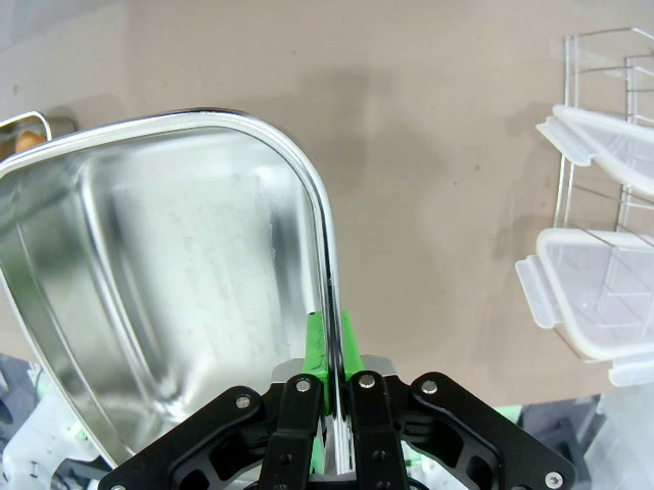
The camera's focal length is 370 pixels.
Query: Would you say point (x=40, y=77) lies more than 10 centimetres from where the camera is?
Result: yes
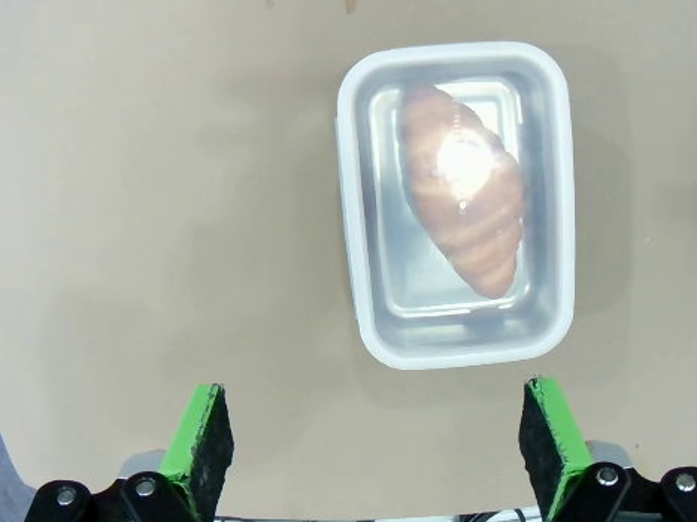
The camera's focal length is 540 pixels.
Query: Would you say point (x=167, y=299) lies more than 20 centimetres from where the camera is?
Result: yes
